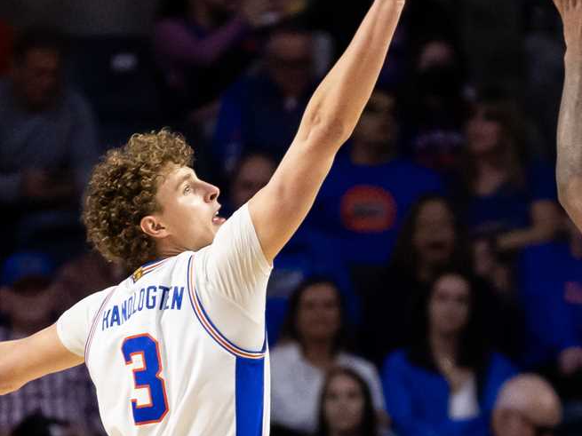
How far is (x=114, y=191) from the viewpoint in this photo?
819 cm

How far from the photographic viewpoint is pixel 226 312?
7608 millimetres

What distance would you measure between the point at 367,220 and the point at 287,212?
9.68 m

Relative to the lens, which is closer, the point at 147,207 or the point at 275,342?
the point at 147,207

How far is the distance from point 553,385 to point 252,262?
352 inches

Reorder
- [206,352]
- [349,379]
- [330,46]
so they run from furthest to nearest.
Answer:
[330,46] → [349,379] → [206,352]

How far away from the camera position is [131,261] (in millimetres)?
8314

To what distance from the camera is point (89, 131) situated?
1757cm

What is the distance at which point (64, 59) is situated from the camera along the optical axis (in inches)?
724

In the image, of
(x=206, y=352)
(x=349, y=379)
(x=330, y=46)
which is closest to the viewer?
(x=206, y=352)

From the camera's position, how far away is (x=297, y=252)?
16.4 meters

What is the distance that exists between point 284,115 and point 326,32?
3.07 feet

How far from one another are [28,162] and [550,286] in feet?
9.54

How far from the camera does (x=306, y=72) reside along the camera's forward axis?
17798 millimetres

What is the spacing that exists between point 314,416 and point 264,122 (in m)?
3.19

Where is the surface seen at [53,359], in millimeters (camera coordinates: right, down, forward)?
(-588, 350, 8447)

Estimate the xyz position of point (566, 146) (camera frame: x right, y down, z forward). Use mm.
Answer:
(665, -174, 8185)

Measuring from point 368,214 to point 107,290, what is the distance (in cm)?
869

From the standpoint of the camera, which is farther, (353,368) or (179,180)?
(353,368)

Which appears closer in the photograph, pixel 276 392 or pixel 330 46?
pixel 276 392

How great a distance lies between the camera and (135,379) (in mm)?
7815

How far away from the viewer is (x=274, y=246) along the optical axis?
7.48 meters

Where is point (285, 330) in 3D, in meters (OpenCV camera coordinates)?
(-0.02, 0.51, 15.36)
